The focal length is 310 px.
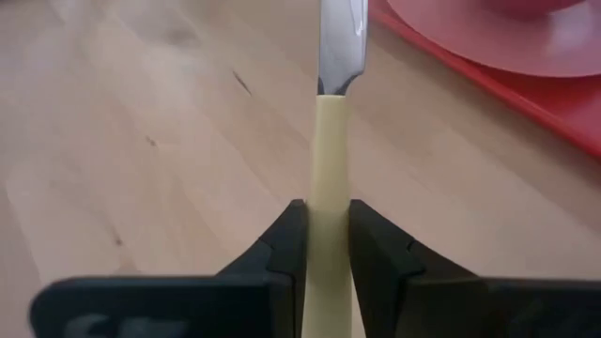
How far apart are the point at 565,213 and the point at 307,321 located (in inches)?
7.76

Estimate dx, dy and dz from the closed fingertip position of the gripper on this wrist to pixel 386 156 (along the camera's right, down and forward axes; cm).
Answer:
(5.3, -2.8, 11.4)

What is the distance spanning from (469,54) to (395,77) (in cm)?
6.0

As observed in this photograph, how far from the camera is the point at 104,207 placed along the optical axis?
20.3cm

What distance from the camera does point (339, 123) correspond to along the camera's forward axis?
0.105 meters

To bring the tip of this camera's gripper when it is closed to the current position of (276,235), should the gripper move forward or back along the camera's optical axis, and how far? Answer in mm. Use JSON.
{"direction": "back", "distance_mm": 33}

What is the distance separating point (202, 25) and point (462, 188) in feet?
0.909

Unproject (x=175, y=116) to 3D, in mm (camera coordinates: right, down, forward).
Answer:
(-100, -42, 243)

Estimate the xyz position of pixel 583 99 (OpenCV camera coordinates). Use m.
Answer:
(0.231, -0.057, 0.245)

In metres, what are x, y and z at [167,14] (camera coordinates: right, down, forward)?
(-0.136, -0.159, 0.311)

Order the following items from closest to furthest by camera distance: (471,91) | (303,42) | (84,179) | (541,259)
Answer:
(541,259) → (84,179) → (471,91) → (303,42)

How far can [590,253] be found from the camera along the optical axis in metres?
0.186

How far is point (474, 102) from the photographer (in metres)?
0.249

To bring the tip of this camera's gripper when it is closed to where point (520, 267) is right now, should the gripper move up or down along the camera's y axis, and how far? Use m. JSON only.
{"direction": "down", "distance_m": 0.041}

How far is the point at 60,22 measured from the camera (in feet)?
1.009

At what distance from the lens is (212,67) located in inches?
10.69

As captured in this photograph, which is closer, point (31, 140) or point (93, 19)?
point (31, 140)

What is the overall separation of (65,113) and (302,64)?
0.202 m

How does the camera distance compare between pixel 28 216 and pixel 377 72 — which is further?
pixel 377 72

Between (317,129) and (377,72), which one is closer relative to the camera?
(317,129)

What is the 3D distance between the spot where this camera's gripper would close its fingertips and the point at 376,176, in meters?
0.114

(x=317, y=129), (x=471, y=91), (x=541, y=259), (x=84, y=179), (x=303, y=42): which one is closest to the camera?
(x=317, y=129)

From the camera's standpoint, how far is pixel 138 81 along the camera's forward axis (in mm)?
263

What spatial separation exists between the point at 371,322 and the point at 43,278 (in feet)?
0.659

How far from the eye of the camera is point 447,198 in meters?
0.206

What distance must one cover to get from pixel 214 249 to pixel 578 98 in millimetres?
305

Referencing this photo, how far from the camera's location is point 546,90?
0.818 feet
